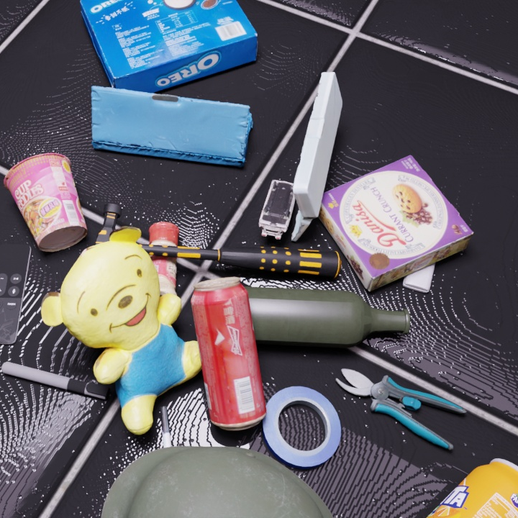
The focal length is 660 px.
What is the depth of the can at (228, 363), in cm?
76.5
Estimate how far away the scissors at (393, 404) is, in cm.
78.6
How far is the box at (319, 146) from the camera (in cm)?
88.4
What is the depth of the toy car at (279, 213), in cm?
90.4
